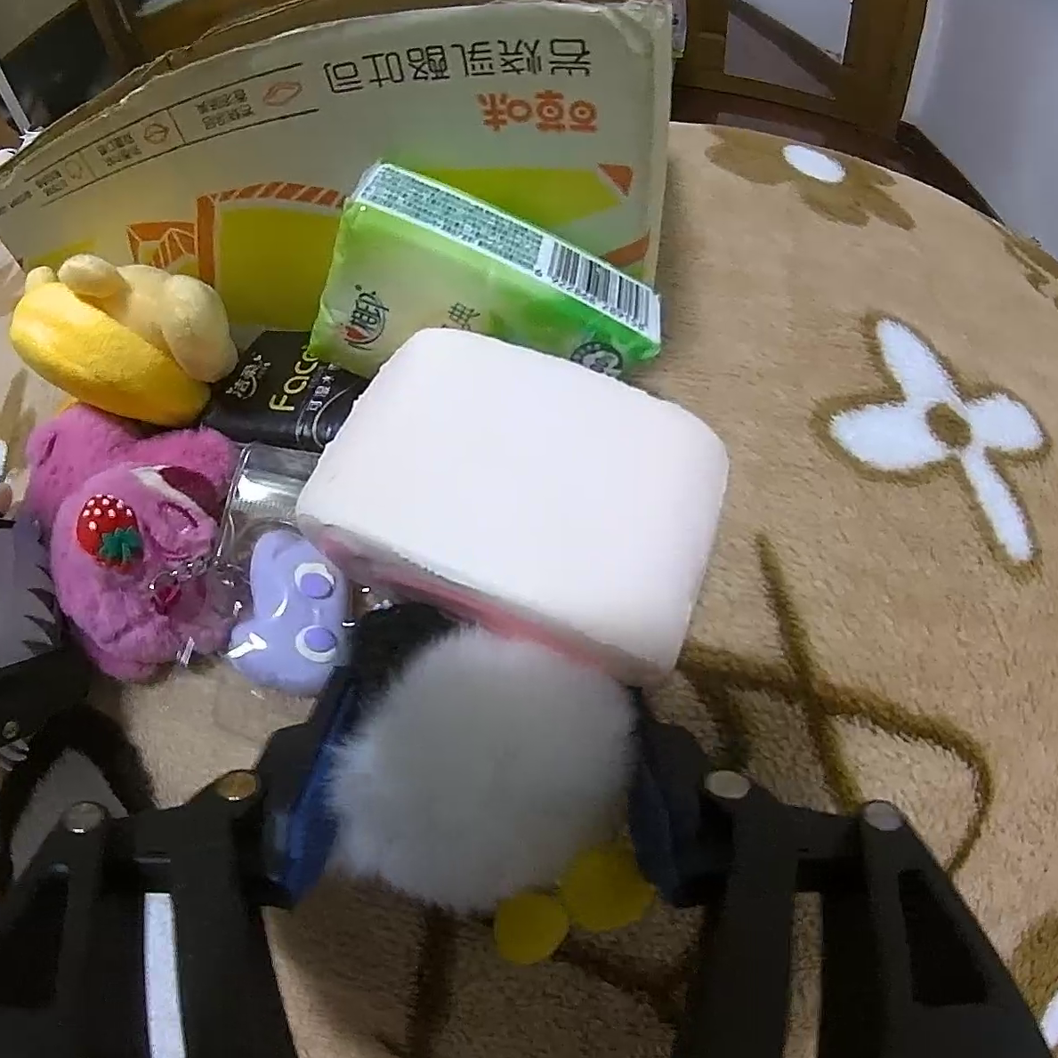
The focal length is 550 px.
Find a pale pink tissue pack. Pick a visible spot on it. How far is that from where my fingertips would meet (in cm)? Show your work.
Where the fingertips would meet: pixel (487, 690), depth ≈ 12.9 cm
Pale pink tissue pack: pixel (530, 481), depth ≈ 9.5 cm
Forward = object depth - fingertip depth = 9.5 - 12.9 = -3.4 cm
Right of the fingertips ≈ 0.7 cm
Down from the fingertips ≈ -4.6 cm
Total distance = sqrt(forward^2 + right^2 + down^2) = sqrt((-3.4)^2 + 0.7^2 + (-4.6)^2) = 5.8 cm
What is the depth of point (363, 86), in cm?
8.5
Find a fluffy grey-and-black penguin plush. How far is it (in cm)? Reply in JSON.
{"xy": [485, 759], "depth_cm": 8.7}
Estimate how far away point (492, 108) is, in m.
0.088
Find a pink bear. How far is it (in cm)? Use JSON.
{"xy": [128, 535], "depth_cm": 10.7}
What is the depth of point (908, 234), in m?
0.175
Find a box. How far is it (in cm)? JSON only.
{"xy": [395, 99], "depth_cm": 8.8}
